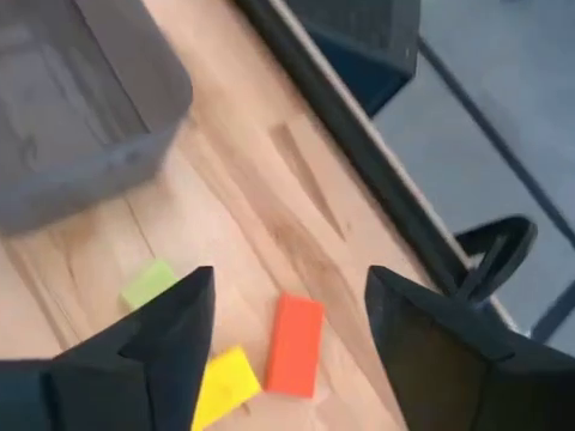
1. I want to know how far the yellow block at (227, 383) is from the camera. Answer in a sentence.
The picture puts the yellow block at (227, 383) at a depth of 0.23 m.
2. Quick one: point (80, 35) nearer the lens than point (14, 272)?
no
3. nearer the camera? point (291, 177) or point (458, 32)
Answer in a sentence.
Between point (291, 177) and point (458, 32), the lens is nearest to point (291, 177).
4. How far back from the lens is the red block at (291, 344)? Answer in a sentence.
The camera's distance to the red block at (291, 344) comes out to 0.25 m.
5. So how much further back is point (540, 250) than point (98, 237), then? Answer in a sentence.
The extra depth of point (540, 250) over point (98, 237) is 1.27 m.
